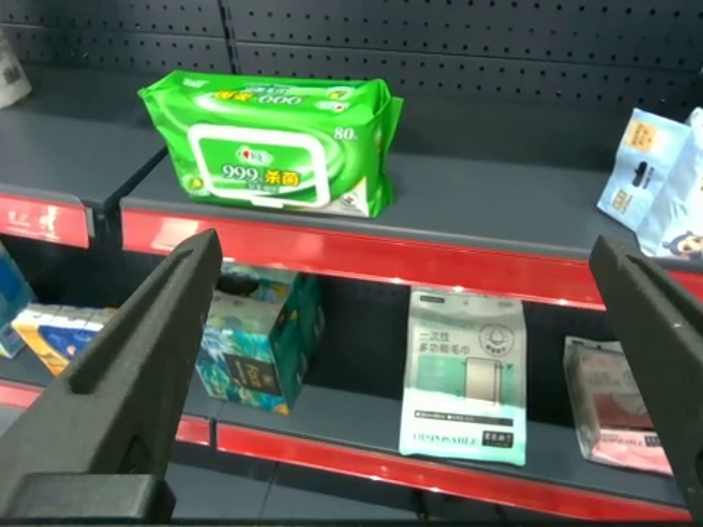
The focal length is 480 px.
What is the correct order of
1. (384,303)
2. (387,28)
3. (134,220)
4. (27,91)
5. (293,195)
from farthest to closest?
(384,303) > (27,91) > (387,28) > (134,220) > (293,195)

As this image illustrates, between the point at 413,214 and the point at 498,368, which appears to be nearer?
the point at 413,214

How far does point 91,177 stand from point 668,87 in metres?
0.653

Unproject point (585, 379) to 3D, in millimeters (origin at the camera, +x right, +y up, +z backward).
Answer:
(356, -177, -716)

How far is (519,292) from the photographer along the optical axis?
400 mm

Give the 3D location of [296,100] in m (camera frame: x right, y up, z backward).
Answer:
(-0.044, 0.130, -0.387)

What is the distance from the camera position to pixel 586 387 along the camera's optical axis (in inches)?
27.80

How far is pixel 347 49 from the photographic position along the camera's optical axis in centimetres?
62.0

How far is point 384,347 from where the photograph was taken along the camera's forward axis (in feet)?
2.676

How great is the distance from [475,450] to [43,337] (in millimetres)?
668

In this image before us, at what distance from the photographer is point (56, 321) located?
2.416 feet

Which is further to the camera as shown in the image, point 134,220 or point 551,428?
point 551,428

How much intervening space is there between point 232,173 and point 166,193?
0.310ft

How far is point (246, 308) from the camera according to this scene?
0.641 m

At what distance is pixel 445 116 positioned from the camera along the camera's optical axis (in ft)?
1.911

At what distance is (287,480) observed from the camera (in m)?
1.022

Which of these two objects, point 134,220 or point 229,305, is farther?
point 229,305

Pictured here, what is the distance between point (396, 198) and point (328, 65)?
0.281m

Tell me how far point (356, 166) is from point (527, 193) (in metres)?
0.176

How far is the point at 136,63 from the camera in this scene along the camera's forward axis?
2.297 ft

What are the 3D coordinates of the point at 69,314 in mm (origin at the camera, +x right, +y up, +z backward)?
(-425, -76, -741)

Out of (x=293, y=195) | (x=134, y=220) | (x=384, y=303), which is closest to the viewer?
(x=293, y=195)

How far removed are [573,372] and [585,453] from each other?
0.434 ft
